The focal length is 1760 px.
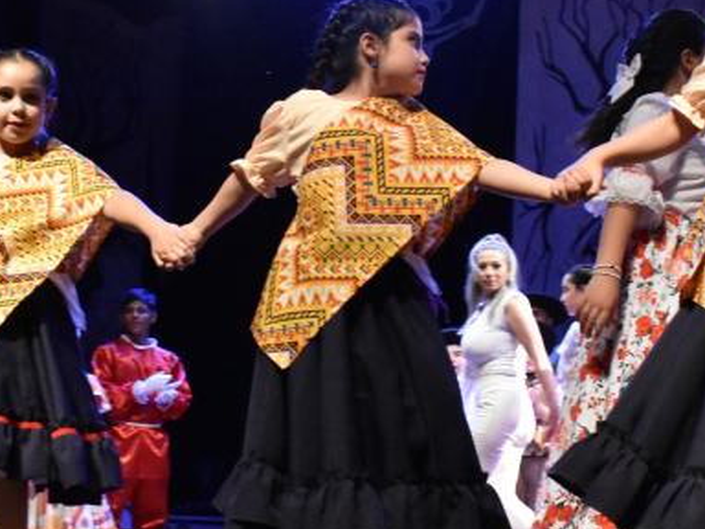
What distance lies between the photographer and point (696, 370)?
3.30 m

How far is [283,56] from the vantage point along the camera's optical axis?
10.6 meters

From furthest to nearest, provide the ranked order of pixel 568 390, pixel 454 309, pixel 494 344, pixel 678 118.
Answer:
pixel 454 309 > pixel 494 344 > pixel 568 390 > pixel 678 118

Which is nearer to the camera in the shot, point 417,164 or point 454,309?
point 417,164

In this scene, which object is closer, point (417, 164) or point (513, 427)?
point (417, 164)

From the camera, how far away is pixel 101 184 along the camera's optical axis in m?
4.41

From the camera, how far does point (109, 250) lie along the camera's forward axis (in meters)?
10.4

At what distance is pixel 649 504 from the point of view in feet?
10.7

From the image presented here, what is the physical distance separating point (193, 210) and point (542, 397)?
3.15 m

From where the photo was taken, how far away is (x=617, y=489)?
3.26 metres

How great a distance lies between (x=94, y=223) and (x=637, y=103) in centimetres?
137

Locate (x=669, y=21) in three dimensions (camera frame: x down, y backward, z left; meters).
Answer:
(-0.61, -4.42, -0.80)

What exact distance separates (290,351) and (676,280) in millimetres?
950

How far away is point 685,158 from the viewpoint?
4.14 metres

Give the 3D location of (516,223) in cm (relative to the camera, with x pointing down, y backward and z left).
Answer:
(-24, -1001, -93)

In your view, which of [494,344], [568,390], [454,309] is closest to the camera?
[568,390]

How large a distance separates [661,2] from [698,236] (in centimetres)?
607

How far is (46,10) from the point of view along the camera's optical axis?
9.93 m

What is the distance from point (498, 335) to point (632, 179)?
3.81 metres

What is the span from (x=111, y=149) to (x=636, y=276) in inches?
266

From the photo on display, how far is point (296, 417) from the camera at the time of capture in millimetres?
3708

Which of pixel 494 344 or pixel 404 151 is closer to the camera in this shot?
pixel 404 151

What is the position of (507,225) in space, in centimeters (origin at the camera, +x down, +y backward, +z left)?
(-23, -1017, -90)
